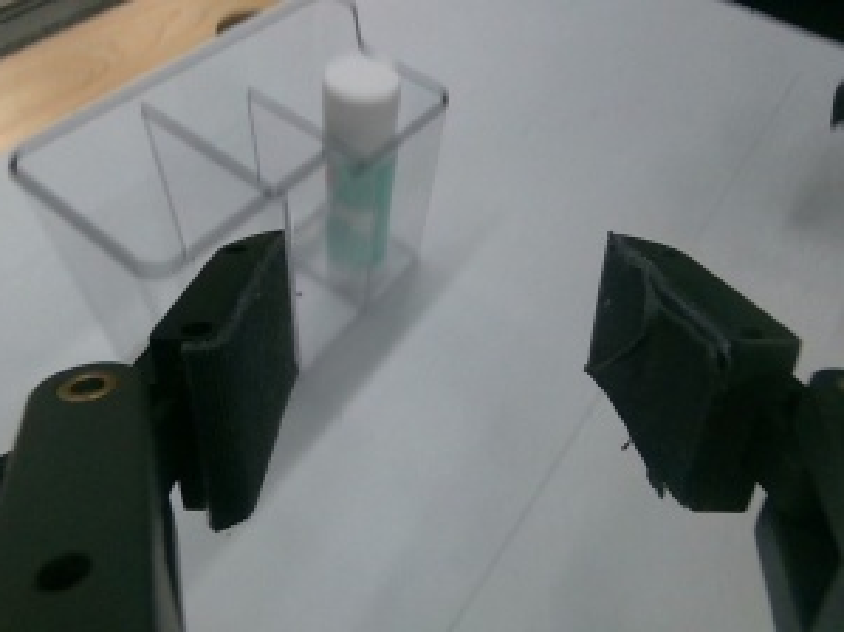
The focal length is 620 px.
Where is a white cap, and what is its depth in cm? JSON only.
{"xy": [359, 77], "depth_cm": 22.2}
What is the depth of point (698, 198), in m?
0.33
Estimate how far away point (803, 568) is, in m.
0.07
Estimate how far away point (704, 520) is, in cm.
22.4
